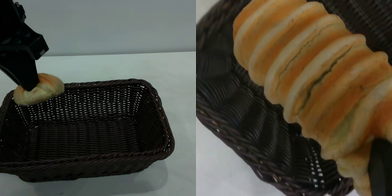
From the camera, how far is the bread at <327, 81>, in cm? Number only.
13.1
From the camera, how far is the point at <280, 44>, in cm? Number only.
14.3
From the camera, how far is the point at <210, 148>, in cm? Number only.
31.5
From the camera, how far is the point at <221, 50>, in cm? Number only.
24.4
